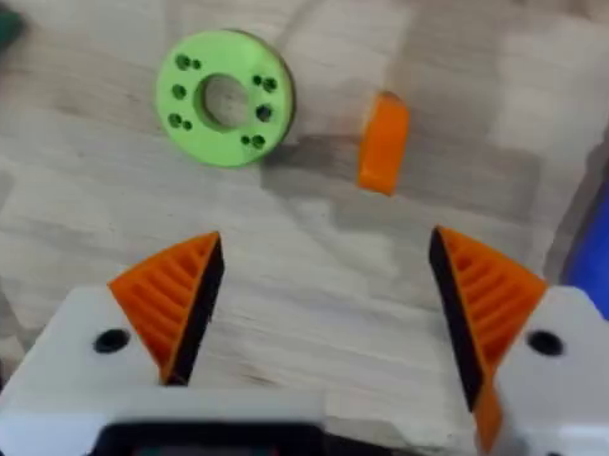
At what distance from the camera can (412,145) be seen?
1.046 ft

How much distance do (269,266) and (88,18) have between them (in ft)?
0.71

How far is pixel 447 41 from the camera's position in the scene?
292mm

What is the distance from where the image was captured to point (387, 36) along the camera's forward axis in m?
0.29

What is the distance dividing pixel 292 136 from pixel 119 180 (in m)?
0.14

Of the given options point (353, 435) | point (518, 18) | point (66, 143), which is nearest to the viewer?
point (518, 18)

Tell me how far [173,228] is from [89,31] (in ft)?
0.49

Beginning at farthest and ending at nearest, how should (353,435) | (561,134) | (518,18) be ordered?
(353,435) → (561,134) → (518,18)

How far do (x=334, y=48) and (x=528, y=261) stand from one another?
0.21 metres

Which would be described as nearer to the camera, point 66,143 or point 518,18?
point 518,18

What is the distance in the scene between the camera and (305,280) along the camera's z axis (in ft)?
1.22

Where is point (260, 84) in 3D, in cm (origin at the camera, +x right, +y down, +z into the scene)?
(-2.8, -9.3, 29.7)

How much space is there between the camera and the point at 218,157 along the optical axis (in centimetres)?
31.7

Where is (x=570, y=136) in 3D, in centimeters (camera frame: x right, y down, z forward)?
(17.8, -6.2, 30.5)

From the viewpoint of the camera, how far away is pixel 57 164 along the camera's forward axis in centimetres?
35.5

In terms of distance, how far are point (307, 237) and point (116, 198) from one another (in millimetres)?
151

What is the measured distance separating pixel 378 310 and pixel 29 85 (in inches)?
12.18

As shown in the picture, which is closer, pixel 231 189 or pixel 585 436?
pixel 585 436

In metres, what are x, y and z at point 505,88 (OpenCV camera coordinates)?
(0.131, -0.092, 0.298)

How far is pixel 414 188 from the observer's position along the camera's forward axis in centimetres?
33.1

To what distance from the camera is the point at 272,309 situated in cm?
38.6

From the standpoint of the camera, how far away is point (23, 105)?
0.34 m
